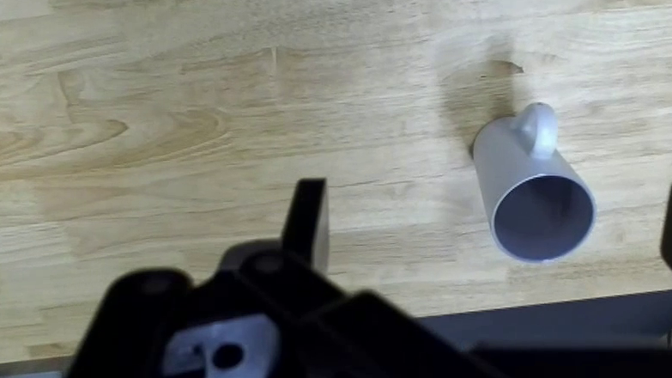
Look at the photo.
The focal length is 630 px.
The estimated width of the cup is 7.4 cm.
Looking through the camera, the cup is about 53.3 cm away.
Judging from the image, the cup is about 13.7 cm long.
